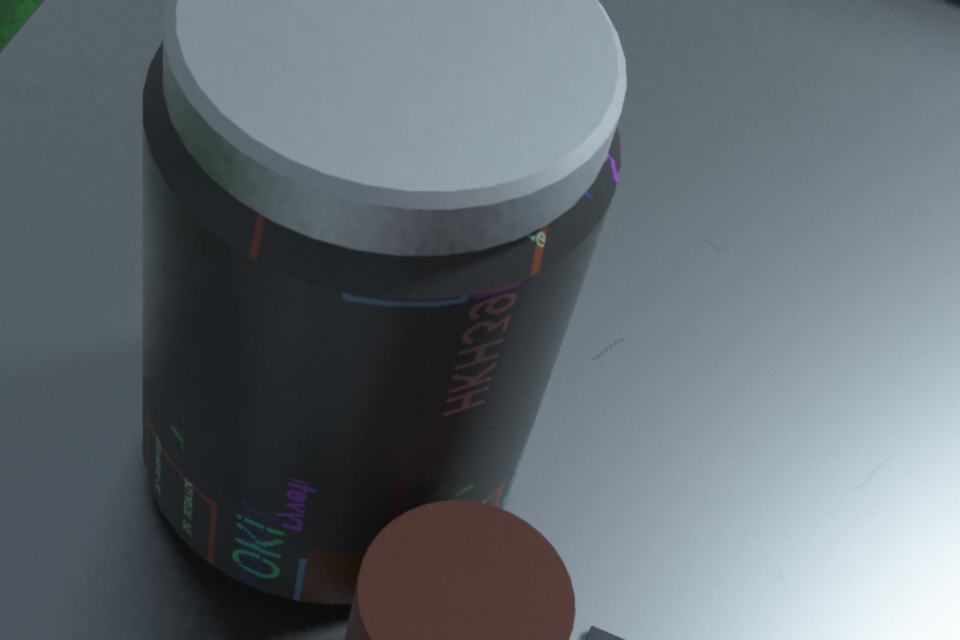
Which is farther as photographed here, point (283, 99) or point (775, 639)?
point (775, 639)

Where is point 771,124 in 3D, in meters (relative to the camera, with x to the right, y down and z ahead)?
(0.089, -0.060, 0.457)

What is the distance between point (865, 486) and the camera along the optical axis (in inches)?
14.82

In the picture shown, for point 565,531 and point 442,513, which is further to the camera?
point 565,531

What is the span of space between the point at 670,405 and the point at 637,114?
10.7 cm

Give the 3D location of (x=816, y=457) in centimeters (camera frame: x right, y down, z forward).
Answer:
(8.5, 3.5, 37.9)

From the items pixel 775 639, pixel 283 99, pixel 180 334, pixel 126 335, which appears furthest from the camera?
pixel 126 335

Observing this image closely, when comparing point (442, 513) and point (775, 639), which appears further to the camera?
point (775, 639)

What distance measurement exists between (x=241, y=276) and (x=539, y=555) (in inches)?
3.32

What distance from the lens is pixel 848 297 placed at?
41.7 centimetres

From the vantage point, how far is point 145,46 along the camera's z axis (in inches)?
16.97

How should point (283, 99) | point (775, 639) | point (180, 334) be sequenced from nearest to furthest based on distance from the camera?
point (283, 99)
point (180, 334)
point (775, 639)

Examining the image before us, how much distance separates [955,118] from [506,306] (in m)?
0.270

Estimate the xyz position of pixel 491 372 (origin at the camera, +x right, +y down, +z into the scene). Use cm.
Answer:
(0.2, 0.9, 27.1)

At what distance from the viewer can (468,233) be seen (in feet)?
0.788

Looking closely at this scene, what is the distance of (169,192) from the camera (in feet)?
0.826

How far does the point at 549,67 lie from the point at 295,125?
0.047m

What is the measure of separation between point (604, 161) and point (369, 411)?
0.201 feet

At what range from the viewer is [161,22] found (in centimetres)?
43.9

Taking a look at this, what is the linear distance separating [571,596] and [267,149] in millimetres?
108

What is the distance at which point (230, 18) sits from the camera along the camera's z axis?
250mm

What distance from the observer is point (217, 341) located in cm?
26.6

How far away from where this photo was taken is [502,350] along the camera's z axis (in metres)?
0.267
